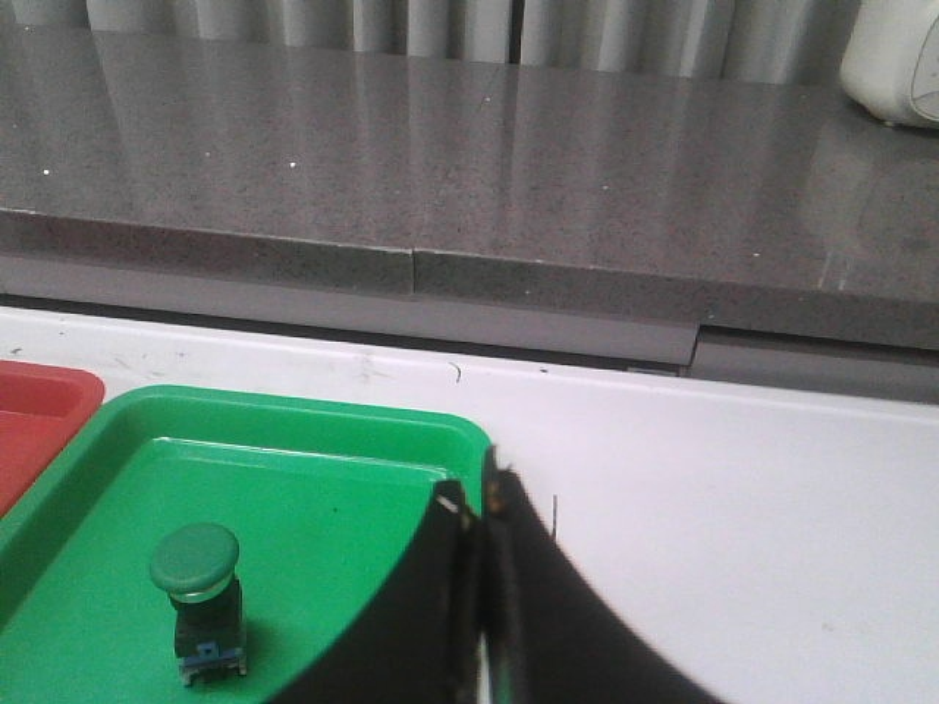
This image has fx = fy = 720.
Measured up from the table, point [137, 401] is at 31 mm.
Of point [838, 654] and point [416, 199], point [838, 654] is lower.
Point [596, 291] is 75 mm above the table.
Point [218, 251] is 77 mm above the table.
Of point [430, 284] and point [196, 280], point [196, 280] is lower.
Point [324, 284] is 58 mm above the table.
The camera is 342 mm above the table.
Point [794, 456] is 0 mm above the table.
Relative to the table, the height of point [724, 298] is 80 mm.
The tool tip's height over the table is 251 mm.
